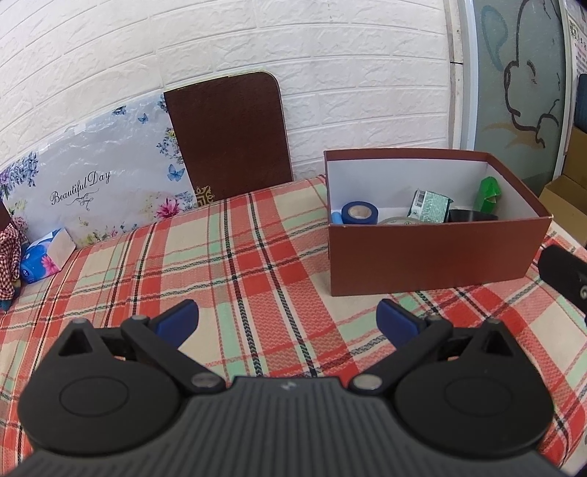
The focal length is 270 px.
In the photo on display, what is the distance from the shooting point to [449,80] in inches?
21.66

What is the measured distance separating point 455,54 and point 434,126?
0.722ft

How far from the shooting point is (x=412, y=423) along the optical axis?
0.139 feet

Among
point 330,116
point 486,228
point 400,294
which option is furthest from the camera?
point 330,116

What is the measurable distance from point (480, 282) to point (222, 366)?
320 millimetres

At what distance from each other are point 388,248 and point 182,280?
0.278 meters

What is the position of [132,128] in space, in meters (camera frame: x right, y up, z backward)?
(-0.286, 0.203, -0.426)

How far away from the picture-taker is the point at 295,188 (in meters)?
0.517

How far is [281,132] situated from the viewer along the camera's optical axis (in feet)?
1.685

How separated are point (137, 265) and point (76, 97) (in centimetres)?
36.3

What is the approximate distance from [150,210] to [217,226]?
0.176 meters

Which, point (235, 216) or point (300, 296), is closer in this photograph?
point (300, 296)

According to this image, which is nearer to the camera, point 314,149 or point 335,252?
point 335,252

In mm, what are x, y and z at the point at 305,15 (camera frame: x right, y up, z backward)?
(40, 437, -409)

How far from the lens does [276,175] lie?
21.91 inches

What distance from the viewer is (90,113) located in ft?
1.297

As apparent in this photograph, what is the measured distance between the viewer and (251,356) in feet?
0.865

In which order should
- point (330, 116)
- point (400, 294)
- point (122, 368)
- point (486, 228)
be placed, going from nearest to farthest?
point (122, 368) → point (486, 228) → point (400, 294) → point (330, 116)

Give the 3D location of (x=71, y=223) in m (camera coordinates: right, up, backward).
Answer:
(-0.474, 0.029, -0.470)

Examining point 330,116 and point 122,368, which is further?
point 330,116

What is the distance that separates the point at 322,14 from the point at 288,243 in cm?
46.2

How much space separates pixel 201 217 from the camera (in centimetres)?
49.3

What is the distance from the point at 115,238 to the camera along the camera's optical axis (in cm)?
49.3
